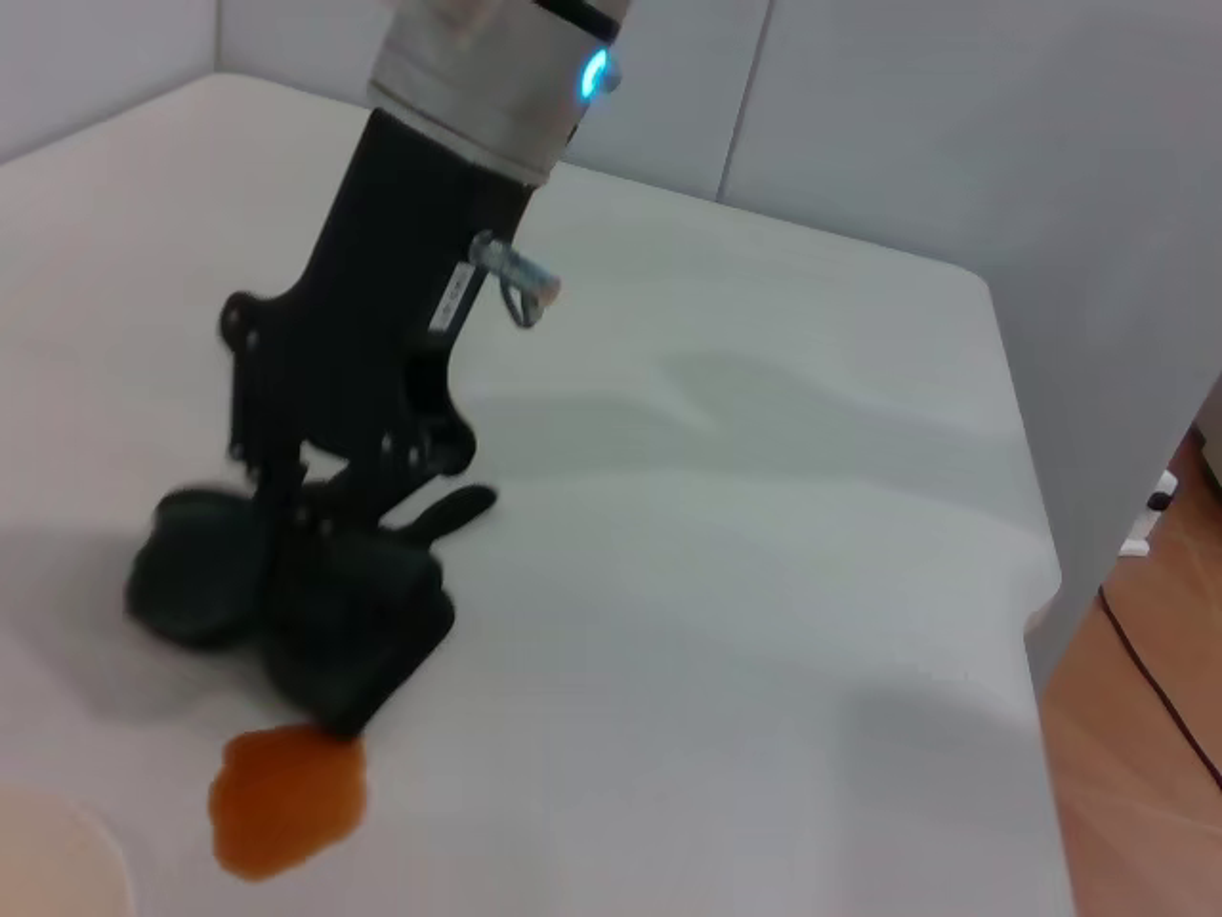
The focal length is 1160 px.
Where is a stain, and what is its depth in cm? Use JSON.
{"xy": [287, 797], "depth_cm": 34.0}
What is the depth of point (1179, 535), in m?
2.000
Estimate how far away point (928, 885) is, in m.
0.365
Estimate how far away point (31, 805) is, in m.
0.322
